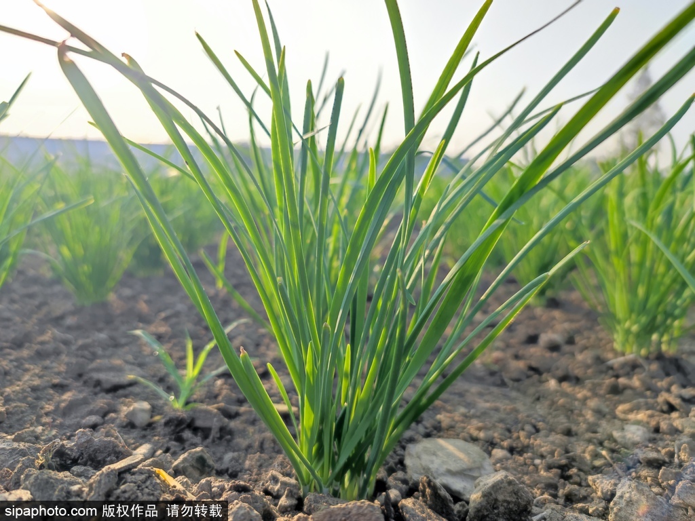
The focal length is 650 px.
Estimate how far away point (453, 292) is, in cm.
48.8
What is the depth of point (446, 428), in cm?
68.4
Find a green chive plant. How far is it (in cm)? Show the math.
Location: (89, 228)
Edge pixels: (83, 157), (93, 302)
Span in pixels = √((93 - 83)² + (302 - 157)²) = 145 px
True span ≈ 22.0 cm
Depth = focal length · true span / span in pixels = 650 · 22.0 / 145 = 98.6 cm
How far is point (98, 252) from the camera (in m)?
0.966
